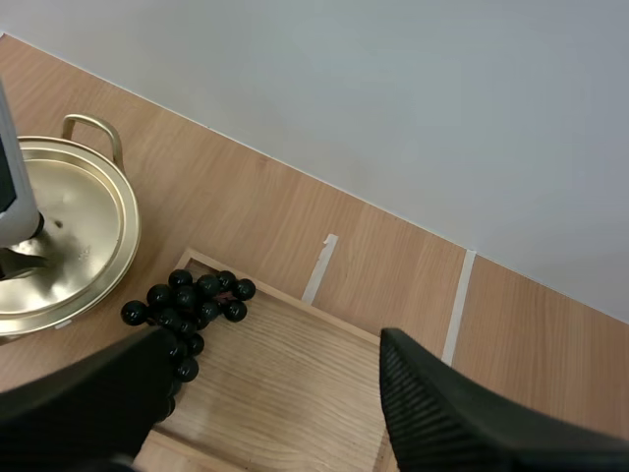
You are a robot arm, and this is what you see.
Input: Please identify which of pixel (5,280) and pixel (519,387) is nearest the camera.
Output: pixel (5,280)
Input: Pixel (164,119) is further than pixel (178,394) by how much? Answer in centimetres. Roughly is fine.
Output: 11 cm
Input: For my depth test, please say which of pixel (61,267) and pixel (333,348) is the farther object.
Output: pixel (333,348)
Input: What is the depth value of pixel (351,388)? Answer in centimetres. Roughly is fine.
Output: 37 cm
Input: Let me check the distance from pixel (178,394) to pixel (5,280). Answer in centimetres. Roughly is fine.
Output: 16 cm
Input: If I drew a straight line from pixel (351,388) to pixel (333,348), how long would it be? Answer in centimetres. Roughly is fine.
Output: 4 cm
